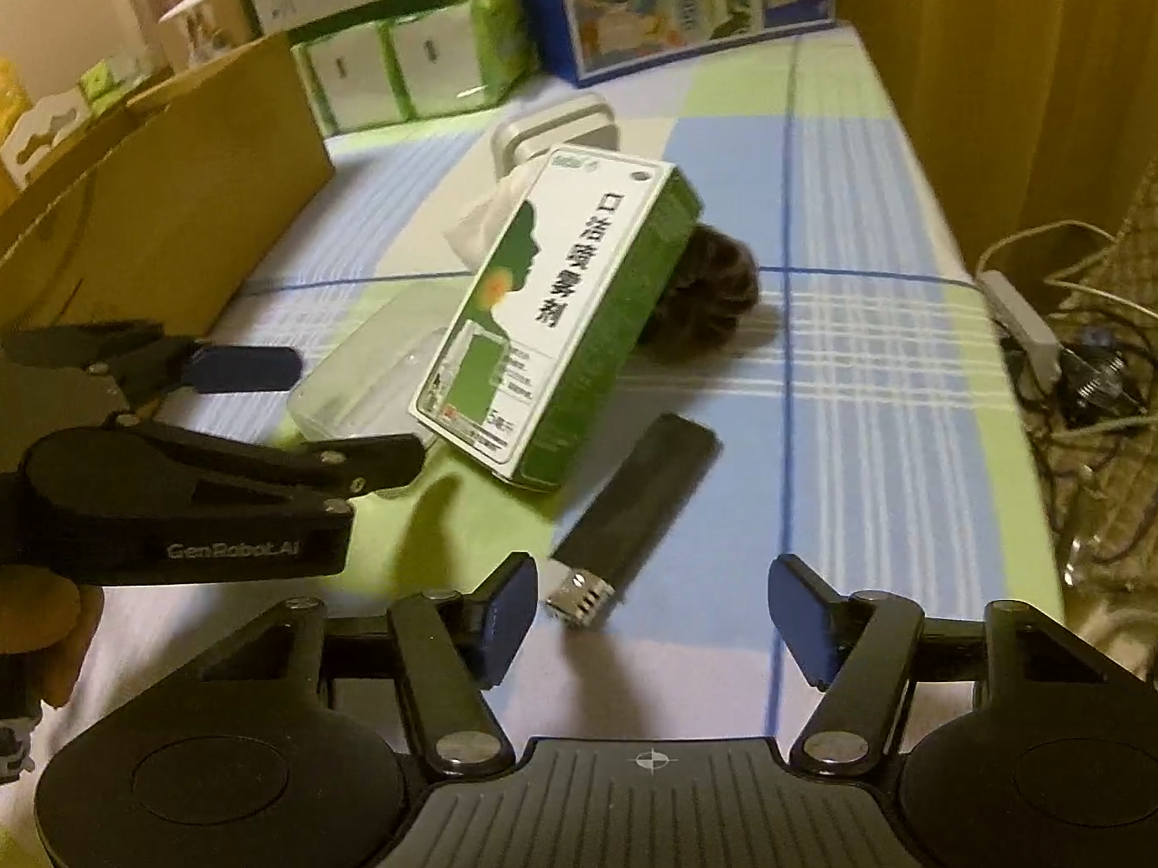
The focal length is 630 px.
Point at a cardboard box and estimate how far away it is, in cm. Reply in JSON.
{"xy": [543, 333], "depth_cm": 19.6}
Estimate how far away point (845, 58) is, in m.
0.455
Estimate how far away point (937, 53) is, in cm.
55.2
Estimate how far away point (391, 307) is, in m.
0.297
